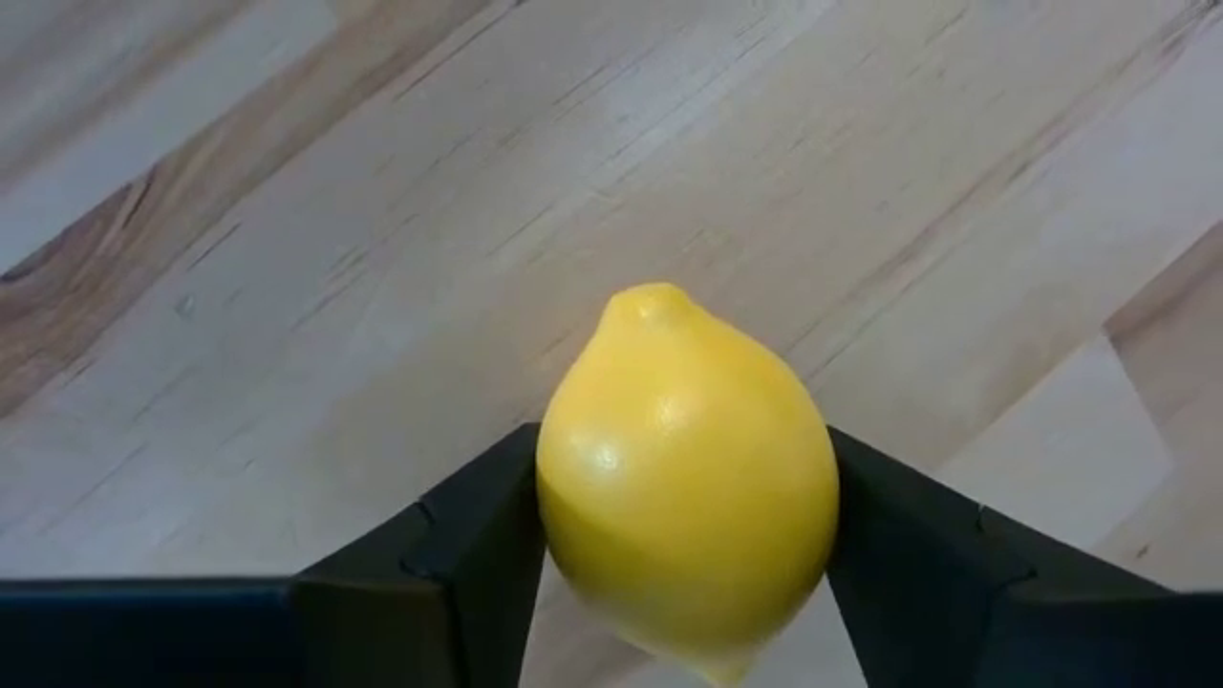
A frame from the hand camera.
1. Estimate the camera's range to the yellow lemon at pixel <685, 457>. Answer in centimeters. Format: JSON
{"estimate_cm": 7.6}
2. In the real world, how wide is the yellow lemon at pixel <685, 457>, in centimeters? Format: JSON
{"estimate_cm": 4.3}
